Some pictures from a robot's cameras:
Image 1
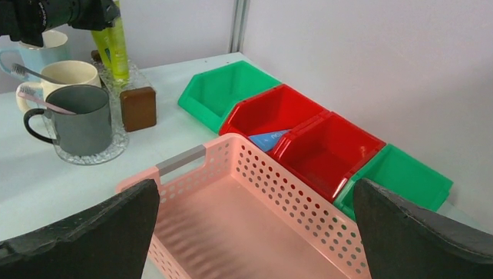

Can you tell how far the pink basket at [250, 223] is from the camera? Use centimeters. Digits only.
49.3

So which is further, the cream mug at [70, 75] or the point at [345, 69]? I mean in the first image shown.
point at [345, 69]

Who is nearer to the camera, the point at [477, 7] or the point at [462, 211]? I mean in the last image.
point at [477, 7]

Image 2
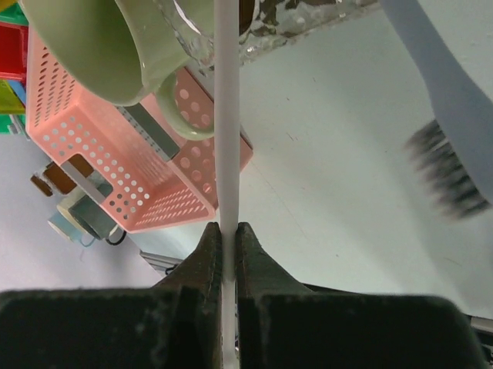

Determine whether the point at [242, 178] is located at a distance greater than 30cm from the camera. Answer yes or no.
Yes

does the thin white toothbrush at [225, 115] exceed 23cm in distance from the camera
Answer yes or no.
No

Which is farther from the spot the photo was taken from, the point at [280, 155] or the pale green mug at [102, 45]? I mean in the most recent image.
point at [280, 155]

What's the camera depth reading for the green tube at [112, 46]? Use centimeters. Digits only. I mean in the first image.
60.6

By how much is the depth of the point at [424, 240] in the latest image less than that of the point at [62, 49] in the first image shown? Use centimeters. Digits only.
32.3

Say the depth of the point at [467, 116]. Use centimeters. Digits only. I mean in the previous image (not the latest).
55.6

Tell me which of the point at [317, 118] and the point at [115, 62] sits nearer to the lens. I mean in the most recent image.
point at [115, 62]

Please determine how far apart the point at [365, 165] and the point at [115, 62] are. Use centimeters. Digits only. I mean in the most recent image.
19.4

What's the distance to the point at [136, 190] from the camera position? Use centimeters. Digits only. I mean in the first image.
12.6

